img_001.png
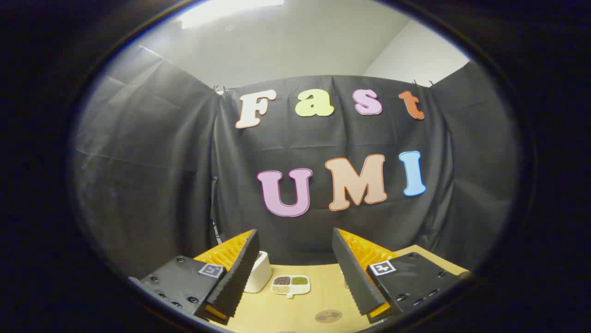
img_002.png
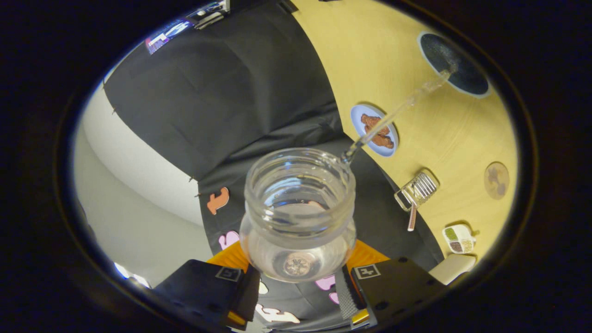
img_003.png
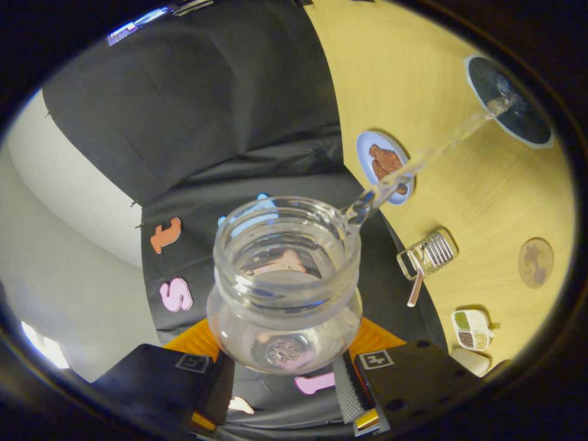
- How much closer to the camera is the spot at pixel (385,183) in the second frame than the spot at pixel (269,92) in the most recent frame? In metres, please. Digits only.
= 0.164
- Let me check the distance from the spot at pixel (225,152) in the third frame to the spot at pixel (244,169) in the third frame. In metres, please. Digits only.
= 0.186
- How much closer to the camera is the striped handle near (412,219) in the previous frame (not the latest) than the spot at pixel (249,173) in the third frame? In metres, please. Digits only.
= 0.797
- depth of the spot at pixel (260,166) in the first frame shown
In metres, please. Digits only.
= 0.781
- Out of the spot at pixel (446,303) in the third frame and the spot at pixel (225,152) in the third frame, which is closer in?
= spot at pixel (446,303) in the third frame
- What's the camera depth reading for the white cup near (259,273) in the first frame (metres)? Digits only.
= 0.424
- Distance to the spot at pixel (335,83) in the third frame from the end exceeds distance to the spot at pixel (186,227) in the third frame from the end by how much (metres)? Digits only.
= 0.320
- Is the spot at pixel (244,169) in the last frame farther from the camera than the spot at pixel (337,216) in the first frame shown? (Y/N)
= Y
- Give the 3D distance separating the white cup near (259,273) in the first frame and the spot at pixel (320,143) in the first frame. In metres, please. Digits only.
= 0.746
